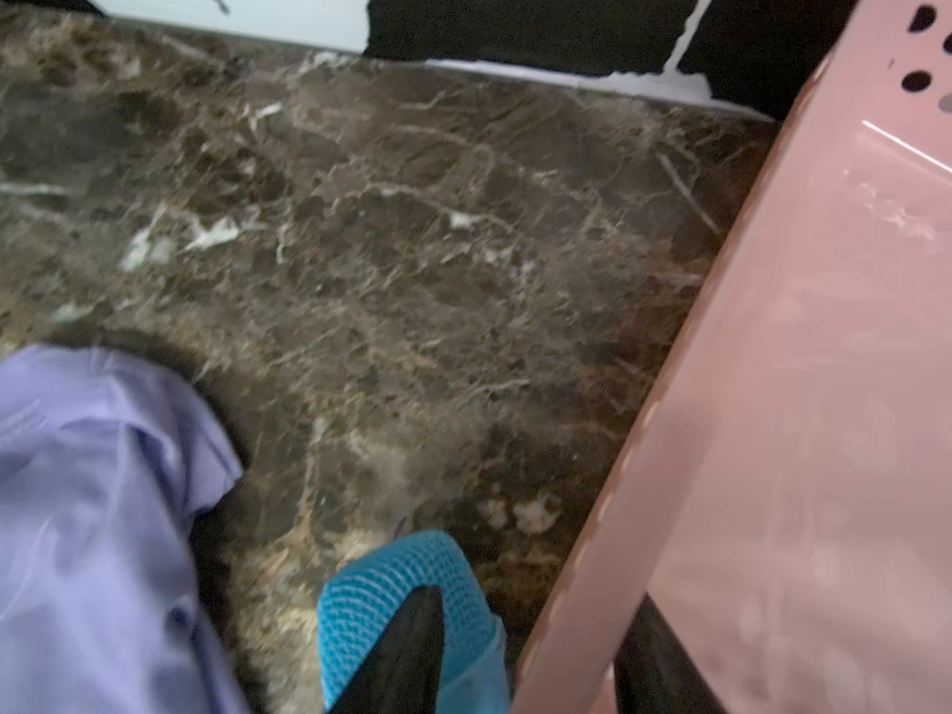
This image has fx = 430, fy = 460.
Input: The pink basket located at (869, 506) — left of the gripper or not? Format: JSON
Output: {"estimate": false}
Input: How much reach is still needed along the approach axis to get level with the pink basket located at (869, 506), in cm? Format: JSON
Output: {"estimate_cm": 5.1}
